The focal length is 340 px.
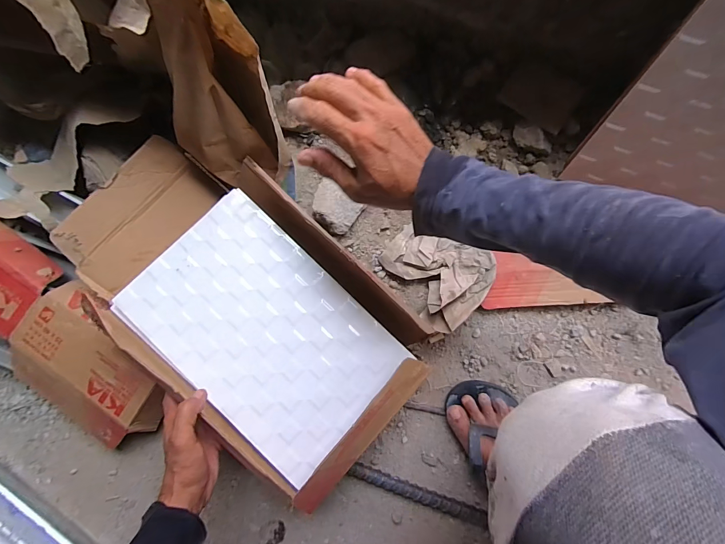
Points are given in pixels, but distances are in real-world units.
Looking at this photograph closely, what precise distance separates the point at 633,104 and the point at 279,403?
2.062ft

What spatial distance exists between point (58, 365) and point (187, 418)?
14.86 inches

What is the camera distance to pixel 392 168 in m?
0.30

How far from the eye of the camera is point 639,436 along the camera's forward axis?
15.3 cm

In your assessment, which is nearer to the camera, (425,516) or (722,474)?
(722,474)

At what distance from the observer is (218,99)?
479 millimetres

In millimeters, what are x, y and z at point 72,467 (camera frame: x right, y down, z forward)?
(-530, 358, 628)

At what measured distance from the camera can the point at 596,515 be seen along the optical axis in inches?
5.55

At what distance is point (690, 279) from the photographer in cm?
22.9

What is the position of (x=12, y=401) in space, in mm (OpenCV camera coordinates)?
(-679, 251, 666)

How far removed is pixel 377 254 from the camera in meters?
0.61

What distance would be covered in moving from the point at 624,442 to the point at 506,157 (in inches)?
21.43

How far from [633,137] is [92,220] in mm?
820

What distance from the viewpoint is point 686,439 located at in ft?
0.50

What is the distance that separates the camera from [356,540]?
0.56 meters

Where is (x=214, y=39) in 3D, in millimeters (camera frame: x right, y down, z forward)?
(-207, -323, 478)

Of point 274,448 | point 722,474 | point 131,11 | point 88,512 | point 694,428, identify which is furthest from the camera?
point 88,512

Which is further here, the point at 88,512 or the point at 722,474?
the point at 88,512

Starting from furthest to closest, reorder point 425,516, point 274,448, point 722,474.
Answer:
point 425,516
point 274,448
point 722,474

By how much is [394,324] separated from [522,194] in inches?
12.00

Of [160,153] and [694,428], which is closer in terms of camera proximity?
[694,428]

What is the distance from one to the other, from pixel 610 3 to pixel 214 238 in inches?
25.59

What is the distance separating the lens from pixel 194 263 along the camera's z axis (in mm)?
534
